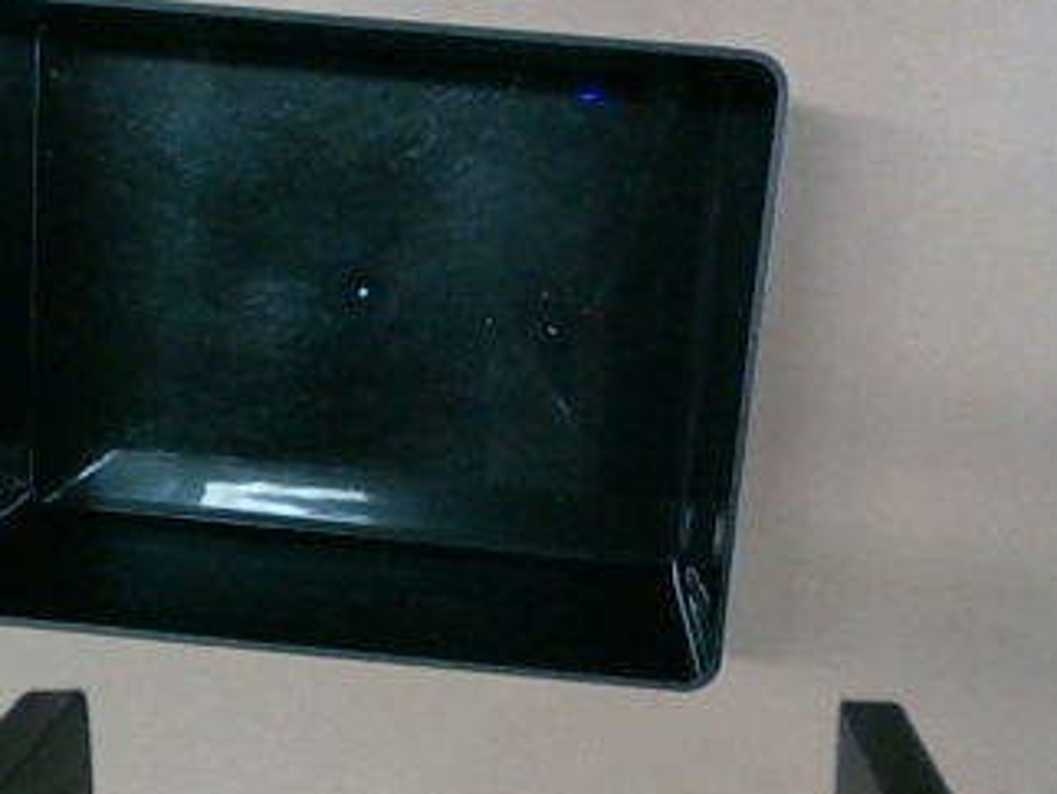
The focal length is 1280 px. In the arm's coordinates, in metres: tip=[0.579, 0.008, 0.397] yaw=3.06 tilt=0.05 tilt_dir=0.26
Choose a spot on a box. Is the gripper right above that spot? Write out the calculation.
Box: at (323, 333)
Going straight down, the gripper lands at: (570, 286)
Gap right in the picture ≈ -0.111 m
Gap up in the picture ≈ -0.021 m
Picture right, in the arm's axes = (cos(yaw), sin(yaw)) = (cos(3.06), sin(3.06)) = (-0.997, 0.082)
Picture up, in the arm's axes = (-sin(yaw), cos(yaw)) = (-0.082, -0.997)
Move = gap right × picture right + gap up × picture up = -0.111 × (-0.997, 0.082) + (-0.021) × (-0.082, -0.997) = (0.112, 0.012) m
New position = tip + move = (0.579, 0.008) + (0.112, 0.012) = (0.691, 0.020) m
Distance to move = √(0.112² + 0.012²) = 0.113 m
Lined up (within 0.02 m)? 0.113 ≥ 0.02, so no
